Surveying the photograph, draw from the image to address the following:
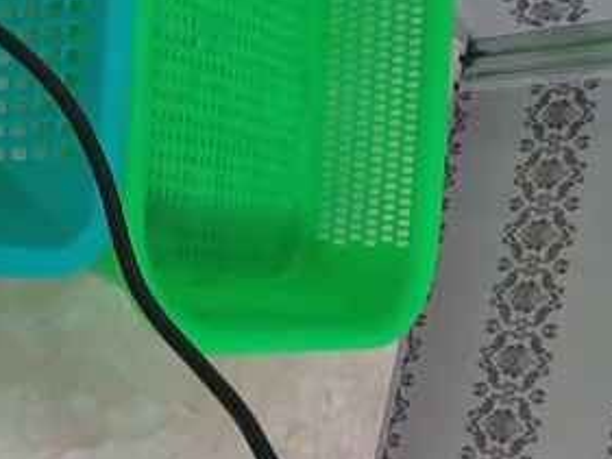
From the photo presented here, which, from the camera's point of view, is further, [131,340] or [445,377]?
[445,377]

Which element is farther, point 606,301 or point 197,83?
point 606,301

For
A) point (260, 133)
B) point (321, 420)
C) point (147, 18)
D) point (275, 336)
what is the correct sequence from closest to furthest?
point (147, 18)
point (275, 336)
point (260, 133)
point (321, 420)

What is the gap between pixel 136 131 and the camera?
395 mm

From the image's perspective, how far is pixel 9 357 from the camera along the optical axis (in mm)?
454

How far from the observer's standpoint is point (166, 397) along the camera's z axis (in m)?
0.534

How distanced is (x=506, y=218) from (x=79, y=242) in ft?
1.730

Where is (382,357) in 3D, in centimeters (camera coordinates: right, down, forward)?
(6.5, 10.9, 71.5)

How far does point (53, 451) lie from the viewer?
472 mm

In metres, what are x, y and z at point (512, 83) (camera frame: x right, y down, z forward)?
(0.204, -0.141, 0.852)

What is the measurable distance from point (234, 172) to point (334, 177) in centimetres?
8.2

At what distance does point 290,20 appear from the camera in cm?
61.6

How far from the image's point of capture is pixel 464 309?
79.8cm

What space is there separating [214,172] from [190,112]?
1.63 inches

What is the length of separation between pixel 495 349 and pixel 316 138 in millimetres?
275

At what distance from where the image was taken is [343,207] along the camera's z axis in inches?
24.22

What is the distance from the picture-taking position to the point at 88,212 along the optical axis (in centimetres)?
36.9
